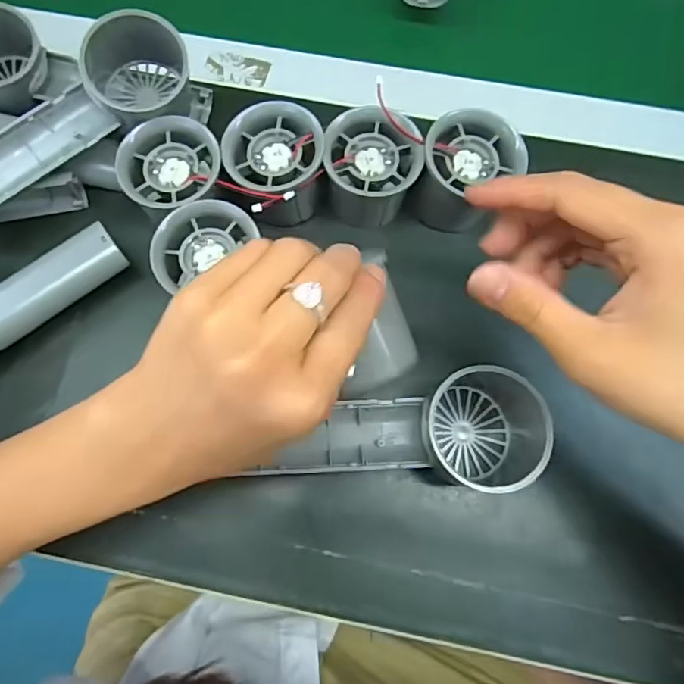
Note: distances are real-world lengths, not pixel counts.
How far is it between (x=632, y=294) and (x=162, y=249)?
0.213 m

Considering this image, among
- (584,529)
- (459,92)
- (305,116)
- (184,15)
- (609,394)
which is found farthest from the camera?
(184,15)

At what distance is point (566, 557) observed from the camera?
1.012 feet

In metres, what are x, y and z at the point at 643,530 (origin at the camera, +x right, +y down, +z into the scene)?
(0.165, 0.101, 0.324)

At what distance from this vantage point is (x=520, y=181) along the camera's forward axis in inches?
8.06

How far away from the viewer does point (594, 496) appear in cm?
33.1

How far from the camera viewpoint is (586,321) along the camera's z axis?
0.194m

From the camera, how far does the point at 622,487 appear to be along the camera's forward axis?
0.332 m

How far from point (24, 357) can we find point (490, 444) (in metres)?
0.272

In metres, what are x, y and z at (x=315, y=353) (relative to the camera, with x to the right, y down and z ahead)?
(-0.009, 0.003, 0.182)

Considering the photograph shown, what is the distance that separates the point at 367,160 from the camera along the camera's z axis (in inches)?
11.78

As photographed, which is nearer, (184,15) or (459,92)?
(459,92)

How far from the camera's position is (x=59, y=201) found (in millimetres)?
324

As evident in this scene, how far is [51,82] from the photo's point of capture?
0.317m

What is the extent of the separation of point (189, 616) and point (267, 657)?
6.3 centimetres

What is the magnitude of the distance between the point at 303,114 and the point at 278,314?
0.157 m

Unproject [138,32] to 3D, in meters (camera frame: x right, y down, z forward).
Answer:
(-0.127, -0.193, 0.312)

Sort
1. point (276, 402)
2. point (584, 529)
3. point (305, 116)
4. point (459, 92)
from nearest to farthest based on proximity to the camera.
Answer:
point (276, 402) < point (305, 116) < point (584, 529) < point (459, 92)

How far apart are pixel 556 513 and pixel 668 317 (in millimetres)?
167

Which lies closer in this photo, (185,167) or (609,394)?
(609,394)

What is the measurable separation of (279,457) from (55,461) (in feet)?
0.338

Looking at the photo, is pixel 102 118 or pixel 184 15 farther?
pixel 184 15

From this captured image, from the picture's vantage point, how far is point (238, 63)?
356 mm
